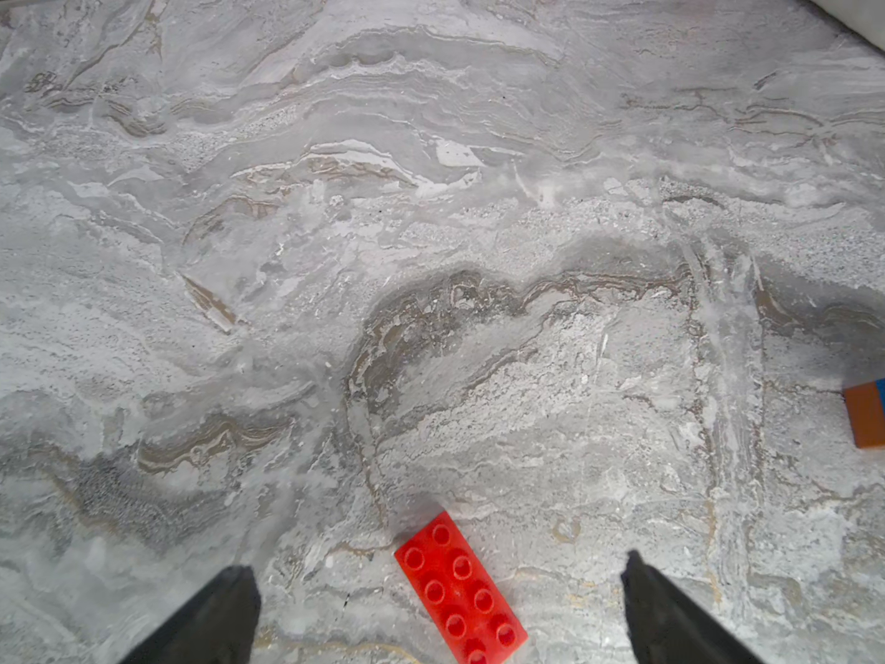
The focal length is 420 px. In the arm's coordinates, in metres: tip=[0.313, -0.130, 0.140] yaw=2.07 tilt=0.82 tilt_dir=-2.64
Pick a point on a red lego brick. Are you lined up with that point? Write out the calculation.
Red lego brick: pixel (471, 615)
Spot straight below the gripper: (441, 553)
Gap right in the image ≈ 0.014 m
Gap up in the image ≈ -0.025 m
Image right, in the arm's axes = (cos(yaw), sin(yaw)) = (cos(2.07), sin(2.07)) = (-0.479, 0.878)
Image up, in the arm's axes = (-sin(yaw), cos(yaw)) = (-0.878, -0.479)
Move = gap right × image right + gap up × image up = 0.014 × (-0.479, 0.878) + (-0.025) × (-0.878, -0.479) = (0.015, 0.024) m
Target = tip + move = (0.313, -0.130) + (0.015, 0.024) = (0.328, -0.106) m
Distance to move = √(0.015² + 0.024²) = 0.028 m
Lined up (within 0.02 m)? 0.028 ≥ 0.02, so no
